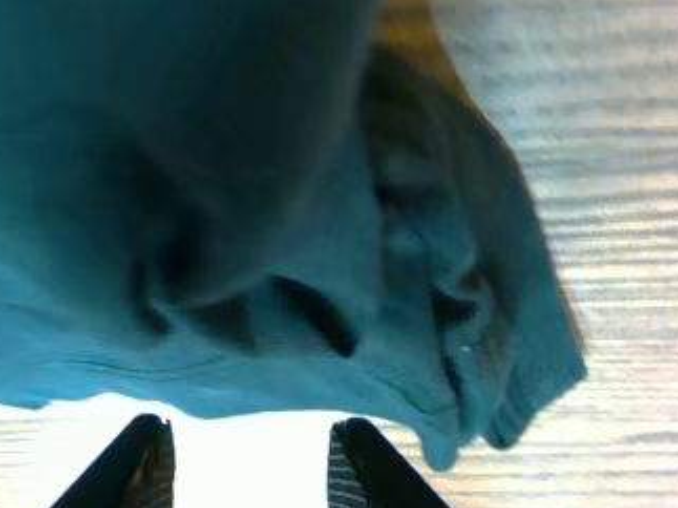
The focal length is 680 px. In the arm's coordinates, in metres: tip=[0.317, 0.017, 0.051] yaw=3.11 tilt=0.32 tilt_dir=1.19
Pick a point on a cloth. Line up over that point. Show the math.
Cloth: at (13, 145)
Going straight down, the gripper lands at: (277, 214)
Gap right in the image ≈ -0.052 m
Gap up in the image ≈ 0.009 m
Image right, in the arm's axes = (cos(yaw), sin(yaw)) = (cos(3.11), sin(3.11)) = (-1.000, 0.032)
Image up, in the arm's axes = (-sin(yaw), cos(yaw)) = (-0.032, -1.000)
Move = gap right × image right + gap up × image up = -0.052 × (-1.000, 0.032) + 0.009 × (-0.032, -1.000) = (0.052, -0.011) m
Goal = tip + move = (0.317, 0.017) + (0.052, -0.011) = (0.369, 0.006) m
Length of the move = √(0.052² + (-0.011)²) = 0.053 m
Lined up before moving (within 0.02 m)? 0.053 ≥ 0.02, so no
